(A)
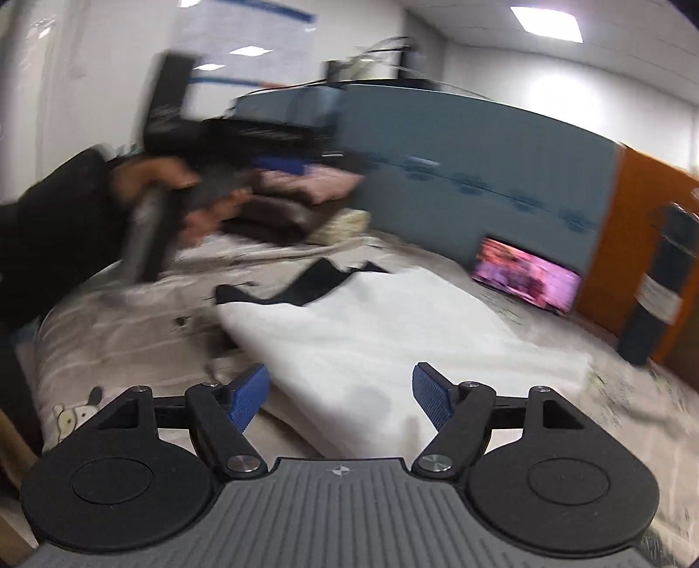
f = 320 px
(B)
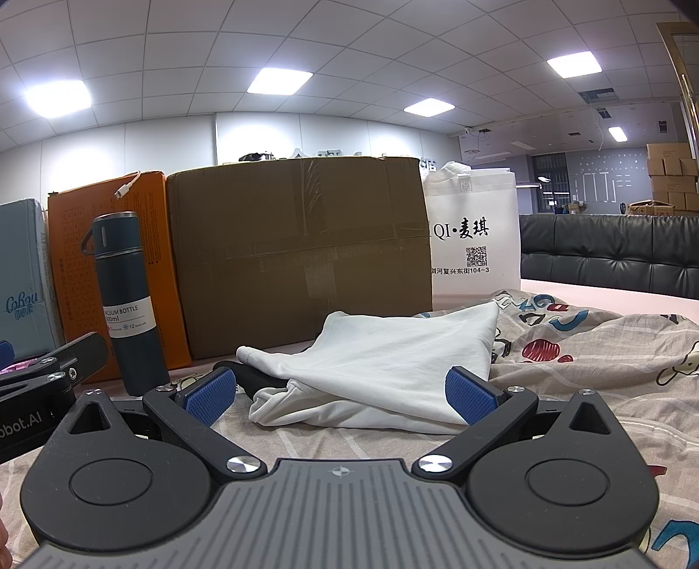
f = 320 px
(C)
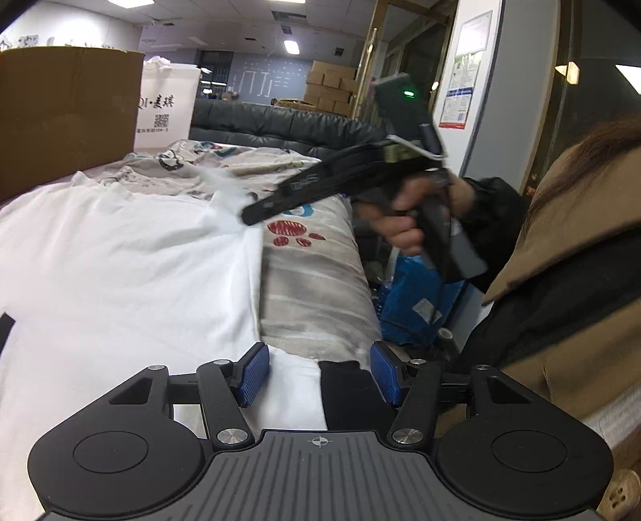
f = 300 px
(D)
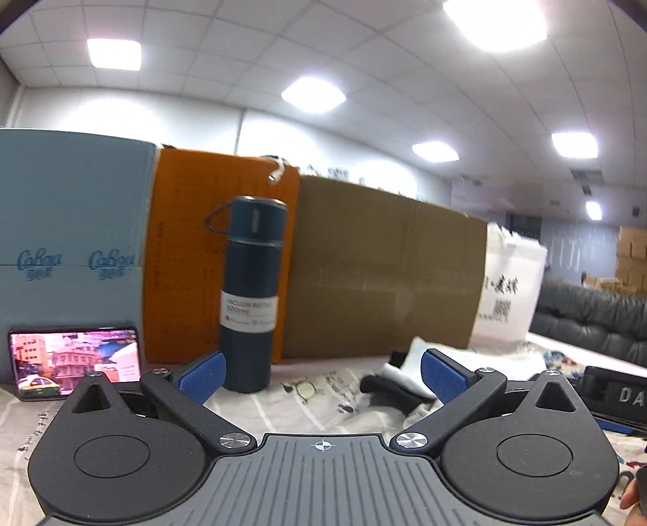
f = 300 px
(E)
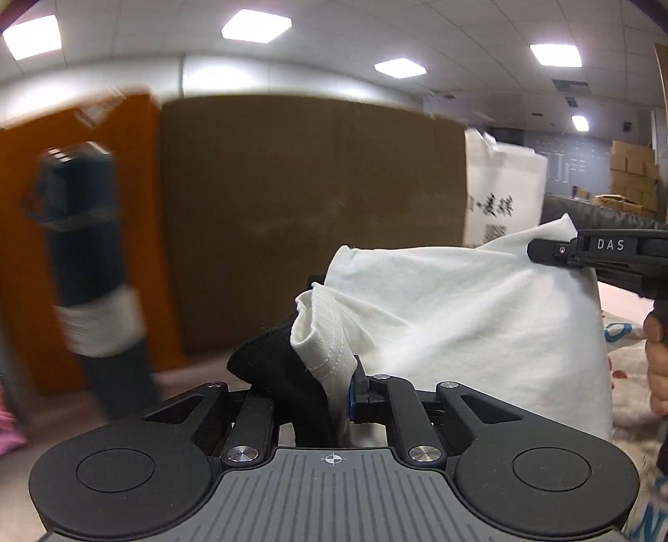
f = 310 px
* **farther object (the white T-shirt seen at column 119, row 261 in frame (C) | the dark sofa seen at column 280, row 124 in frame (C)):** The dark sofa.
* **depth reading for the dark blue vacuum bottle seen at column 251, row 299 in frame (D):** 32 cm.
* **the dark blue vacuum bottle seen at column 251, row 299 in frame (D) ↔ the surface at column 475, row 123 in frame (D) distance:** 387 cm.
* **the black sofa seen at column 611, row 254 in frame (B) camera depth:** 114 cm.
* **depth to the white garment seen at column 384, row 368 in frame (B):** 29 cm.
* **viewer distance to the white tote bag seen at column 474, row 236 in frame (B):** 62 cm.
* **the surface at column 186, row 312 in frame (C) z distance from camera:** 19 cm.
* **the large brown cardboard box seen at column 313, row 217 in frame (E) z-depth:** 34 cm.
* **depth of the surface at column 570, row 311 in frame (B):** 36 cm.
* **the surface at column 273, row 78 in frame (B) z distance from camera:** 285 cm.
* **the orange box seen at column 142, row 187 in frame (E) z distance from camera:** 24 cm.
